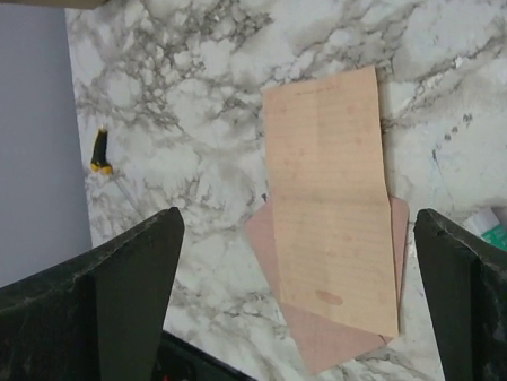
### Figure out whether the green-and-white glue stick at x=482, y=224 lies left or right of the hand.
right

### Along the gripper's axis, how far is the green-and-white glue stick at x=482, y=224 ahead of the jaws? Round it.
6 centimeters

